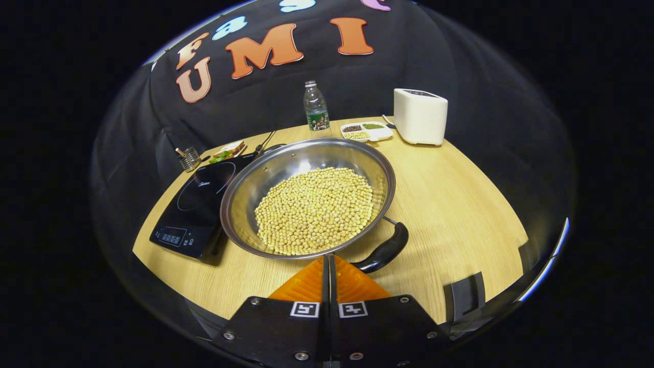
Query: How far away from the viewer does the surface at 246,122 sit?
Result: 70.5cm.
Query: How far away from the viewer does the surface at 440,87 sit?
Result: 51.3cm.
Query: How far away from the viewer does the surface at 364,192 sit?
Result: 26.3cm.
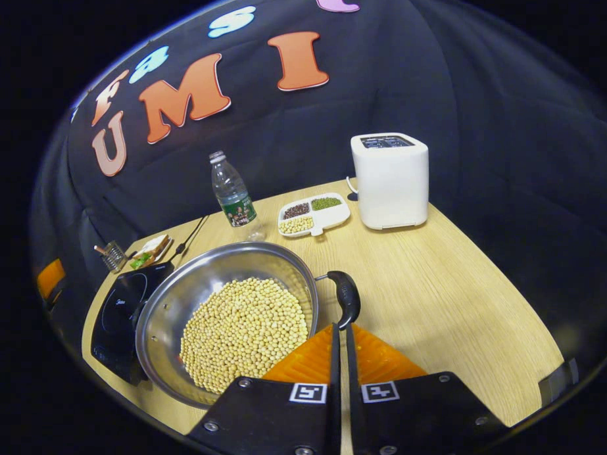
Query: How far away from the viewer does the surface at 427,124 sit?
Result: 55.9cm.
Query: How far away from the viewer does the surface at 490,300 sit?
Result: 16.7cm.
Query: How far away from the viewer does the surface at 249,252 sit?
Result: 31.4cm.
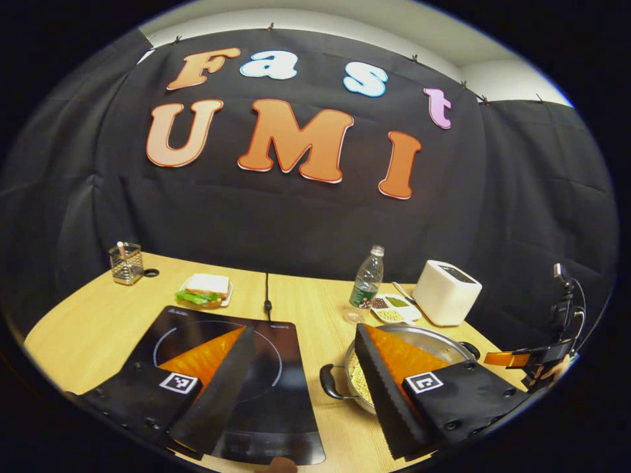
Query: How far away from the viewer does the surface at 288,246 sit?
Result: 76.6cm.
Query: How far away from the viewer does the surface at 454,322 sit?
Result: 45.7cm.
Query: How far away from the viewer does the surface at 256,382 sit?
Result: 21.8cm.
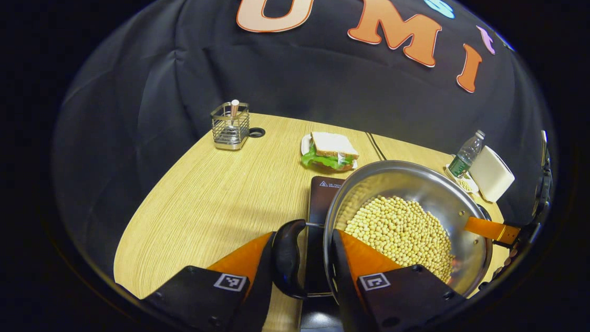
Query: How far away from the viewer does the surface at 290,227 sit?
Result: 12.9cm.
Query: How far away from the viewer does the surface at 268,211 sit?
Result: 27.1cm.
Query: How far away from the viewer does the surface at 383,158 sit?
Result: 48.4cm.
